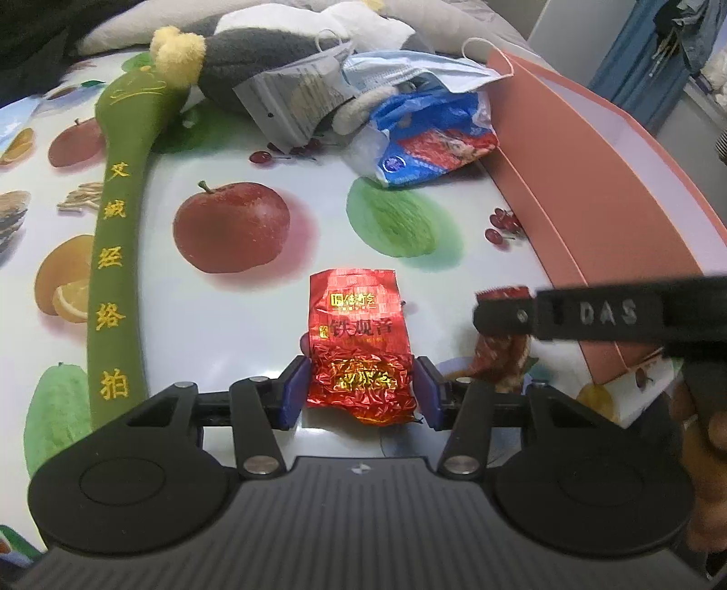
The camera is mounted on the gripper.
In terms of depth, which comes first from the camera: pixel (473, 528) or pixel (317, 380)? Tell me briefly.
Pixel (473, 528) is in front.
In terms of depth, which comes first from the camera: pixel (77, 276) or pixel (329, 92)? Tell me briefly.
Pixel (77, 276) is in front.
In terms of depth, which comes first from the camera: pixel (437, 313) or pixel (437, 455)? Tell me briefly.
Pixel (437, 455) is in front.
What's the z-distance of pixel (414, 409) from the camera? No need to be exact. Tell me briefly.
Maybe 15 cm.
Pixel (414, 409) and pixel (329, 92): distance? No need to be exact. Tell me briefly.
Just about 23 cm.
Please compute the straight-line distance between pixel (437, 313) and pixel (437, 455). No need to be exact. Tell me briefly.
Roughly 9 cm in a straight line.
Work out how far pixel (317, 380) is from pixel (77, 276). No need to be exact. Tell me briefly.
It's about 17 cm.
